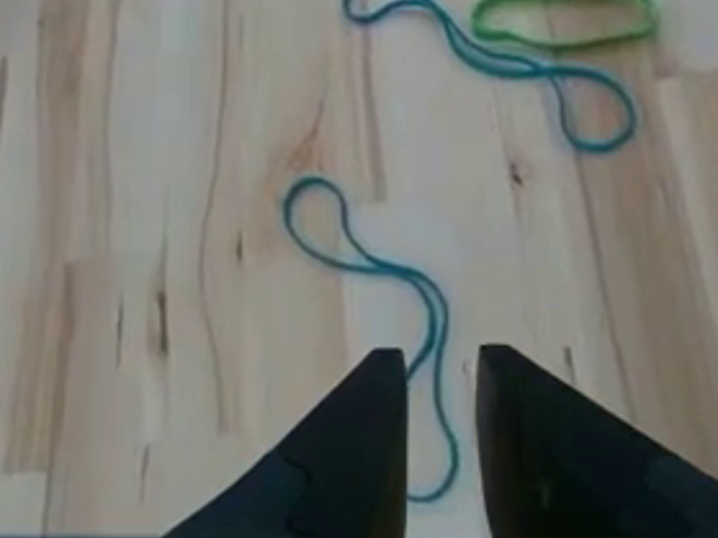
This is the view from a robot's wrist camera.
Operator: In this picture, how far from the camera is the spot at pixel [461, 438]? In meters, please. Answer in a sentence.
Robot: The distance from the camera to the spot at pixel [461, 438] is 0.295 m.
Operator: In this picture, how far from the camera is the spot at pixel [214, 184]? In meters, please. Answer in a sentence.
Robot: The distance from the camera to the spot at pixel [214, 184] is 0.367 m.
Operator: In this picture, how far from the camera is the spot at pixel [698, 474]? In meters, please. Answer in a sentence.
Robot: The distance from the camera to the spot at pixel [698, 474] is 0.071 m.
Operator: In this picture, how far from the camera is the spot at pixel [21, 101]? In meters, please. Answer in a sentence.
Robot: The distance from the camera to the spot at pixel [21, 101] is 0.423 m.
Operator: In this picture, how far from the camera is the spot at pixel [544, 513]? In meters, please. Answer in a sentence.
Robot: The distance from the camera to the spot at pixel [544, 513] is 0.079 m.
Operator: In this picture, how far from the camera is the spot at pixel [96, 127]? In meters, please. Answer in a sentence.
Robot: The distance from the camera to the spot at pixel [96, 127] is 0.400 m.
